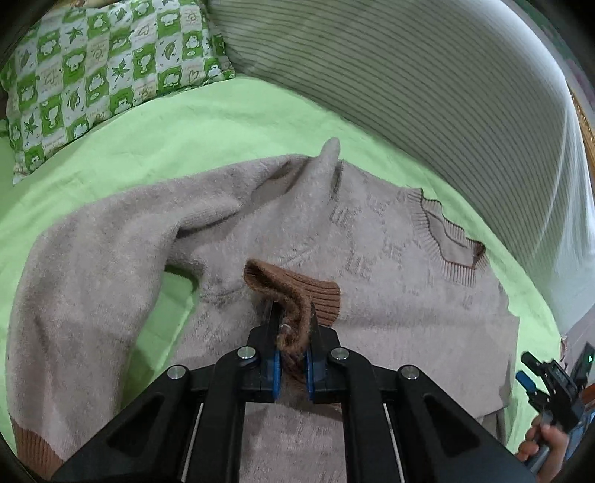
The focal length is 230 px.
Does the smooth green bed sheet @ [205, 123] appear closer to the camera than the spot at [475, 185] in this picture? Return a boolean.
True

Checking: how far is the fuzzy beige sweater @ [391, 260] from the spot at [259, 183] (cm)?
Straight line: 14.1 cm.

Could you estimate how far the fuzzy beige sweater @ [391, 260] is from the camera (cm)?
It's roughly 20.9 cm from the lens.

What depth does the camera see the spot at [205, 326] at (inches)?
Close to 5.2 in.

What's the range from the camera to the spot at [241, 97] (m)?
The camera is 0.244 m from the spot at [241, 97].

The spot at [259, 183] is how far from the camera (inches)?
Close to 7.2 in.

